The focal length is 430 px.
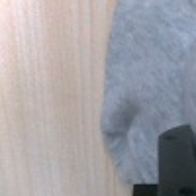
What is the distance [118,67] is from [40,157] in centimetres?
5.7

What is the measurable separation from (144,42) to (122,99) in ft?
0.079

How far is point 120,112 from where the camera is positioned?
17.4 cm

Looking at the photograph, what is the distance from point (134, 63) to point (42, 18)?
5.1 centimetres

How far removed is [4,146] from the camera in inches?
7.96

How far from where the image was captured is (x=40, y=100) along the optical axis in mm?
197

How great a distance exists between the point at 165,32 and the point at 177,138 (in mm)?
67

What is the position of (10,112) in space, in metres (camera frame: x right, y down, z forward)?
(-0.038, 0.007, 0.201)

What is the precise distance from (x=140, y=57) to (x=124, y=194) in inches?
2.44

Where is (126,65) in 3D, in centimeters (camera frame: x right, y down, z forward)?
(1.2, -1.3, 17.2)

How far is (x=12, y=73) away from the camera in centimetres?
20.1

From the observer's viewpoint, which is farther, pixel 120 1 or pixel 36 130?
pixel 36 130

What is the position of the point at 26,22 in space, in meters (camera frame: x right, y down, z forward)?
(-0.030, -0.033, 0.199)

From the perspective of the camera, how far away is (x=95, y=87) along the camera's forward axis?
191 millimetres

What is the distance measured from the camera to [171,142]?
10.6cm

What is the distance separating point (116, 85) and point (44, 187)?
0.199 ft

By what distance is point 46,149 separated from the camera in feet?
0.647

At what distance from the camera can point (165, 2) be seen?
16.6 centimetres

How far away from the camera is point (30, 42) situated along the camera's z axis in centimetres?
19.8

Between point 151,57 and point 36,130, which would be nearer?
point 151,57

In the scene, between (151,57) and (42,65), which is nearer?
(151,57)
